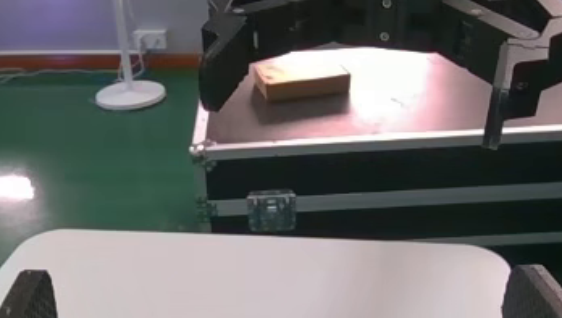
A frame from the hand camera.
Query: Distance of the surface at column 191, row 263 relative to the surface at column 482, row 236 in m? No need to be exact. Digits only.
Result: 1.2
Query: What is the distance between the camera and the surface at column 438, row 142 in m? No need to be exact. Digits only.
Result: 1.7
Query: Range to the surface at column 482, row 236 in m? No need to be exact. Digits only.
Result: 1.8
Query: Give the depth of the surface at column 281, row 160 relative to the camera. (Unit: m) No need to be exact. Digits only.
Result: 1.7
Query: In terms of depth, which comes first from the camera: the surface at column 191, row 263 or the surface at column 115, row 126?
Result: surface at column 191, row 263
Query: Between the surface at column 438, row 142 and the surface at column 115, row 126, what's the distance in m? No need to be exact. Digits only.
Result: 1.8
